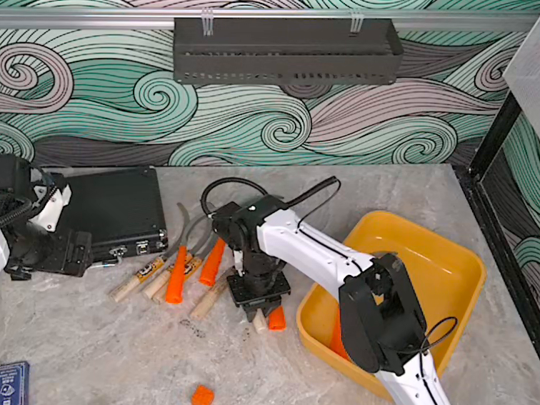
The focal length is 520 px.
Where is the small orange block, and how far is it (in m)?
(201, 397), 0.859 m
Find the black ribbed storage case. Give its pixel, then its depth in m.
(106, 207), 1.232 m
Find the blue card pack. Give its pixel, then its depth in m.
(8, 381), 0.882 m
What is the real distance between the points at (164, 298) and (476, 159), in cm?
82.9
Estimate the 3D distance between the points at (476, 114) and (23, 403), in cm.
110.3
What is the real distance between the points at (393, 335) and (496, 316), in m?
0.483
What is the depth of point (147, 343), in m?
0.955
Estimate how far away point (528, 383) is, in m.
0.904
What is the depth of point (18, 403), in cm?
86.1
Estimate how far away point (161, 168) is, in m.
1.259
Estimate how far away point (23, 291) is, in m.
1.023
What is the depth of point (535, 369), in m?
0.922
